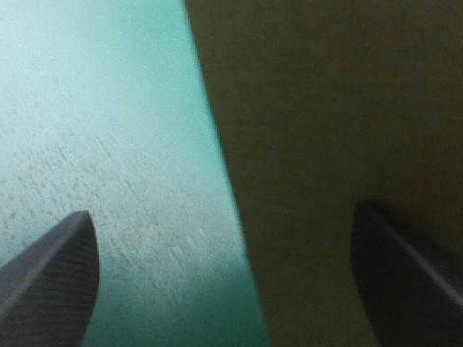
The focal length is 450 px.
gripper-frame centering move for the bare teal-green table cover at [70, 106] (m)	0.158 to the left, 0.086 down
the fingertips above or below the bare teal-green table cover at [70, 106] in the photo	below
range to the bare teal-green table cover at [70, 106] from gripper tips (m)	0.400
